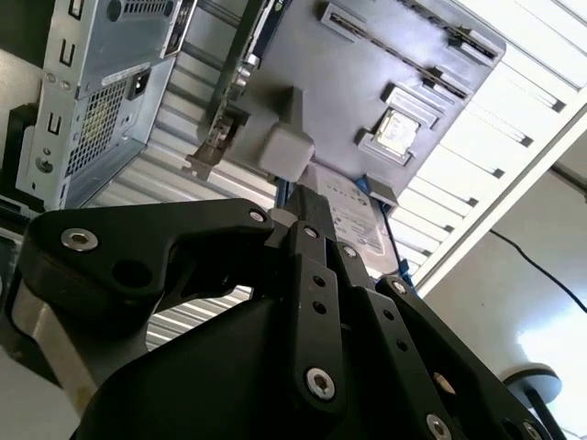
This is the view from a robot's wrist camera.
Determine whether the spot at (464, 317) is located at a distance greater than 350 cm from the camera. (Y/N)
N
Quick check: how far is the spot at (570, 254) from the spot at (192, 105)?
about 164.1 cm
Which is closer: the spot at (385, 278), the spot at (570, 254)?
the spot at (385, 278)
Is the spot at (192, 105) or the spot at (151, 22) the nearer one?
the spot at (151, 22)
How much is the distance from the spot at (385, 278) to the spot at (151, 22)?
about 21.4 cm
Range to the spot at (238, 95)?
about 27.3 cm
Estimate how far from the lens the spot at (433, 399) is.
about 7.0 cm
